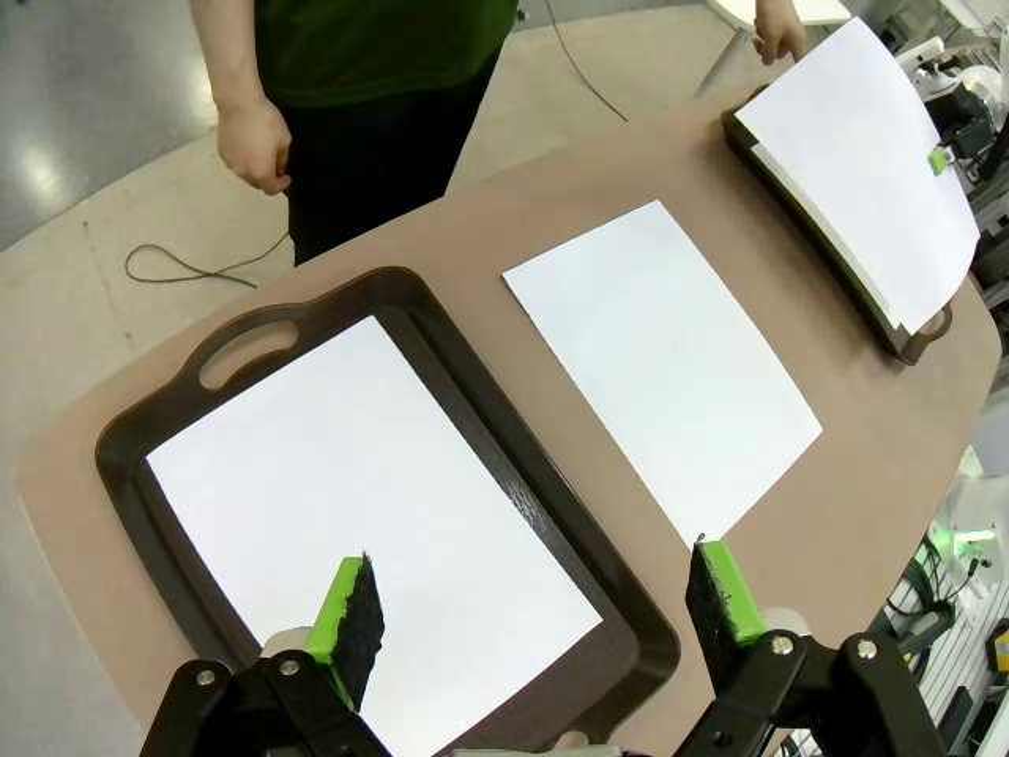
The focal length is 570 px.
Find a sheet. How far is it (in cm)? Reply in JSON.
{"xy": [702, 409], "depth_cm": 49.7}
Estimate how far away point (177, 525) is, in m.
0.351
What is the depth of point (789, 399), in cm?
52.9
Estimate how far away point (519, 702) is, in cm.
37.5
